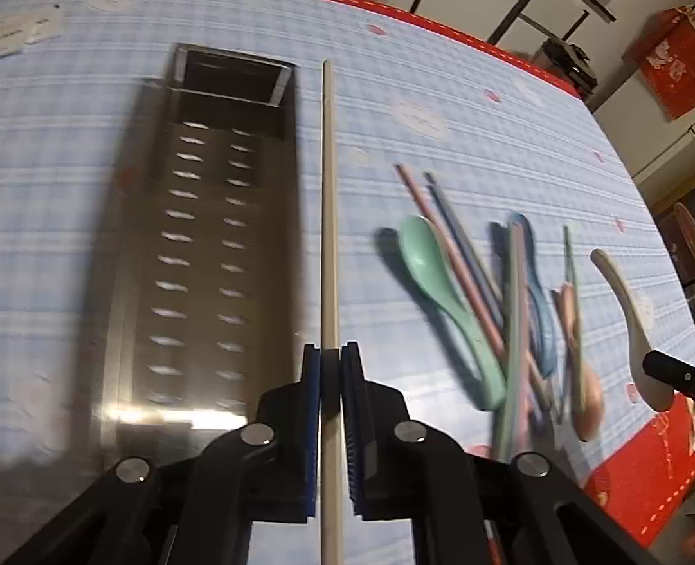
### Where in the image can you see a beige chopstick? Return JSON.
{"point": [328, 207]}

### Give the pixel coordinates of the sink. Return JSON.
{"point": null}

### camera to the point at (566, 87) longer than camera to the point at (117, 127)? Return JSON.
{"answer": true}

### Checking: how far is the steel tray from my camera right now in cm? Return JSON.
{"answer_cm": 22.7}

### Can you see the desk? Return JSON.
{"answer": true}

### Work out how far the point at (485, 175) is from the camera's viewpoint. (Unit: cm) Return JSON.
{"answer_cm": 37.7}

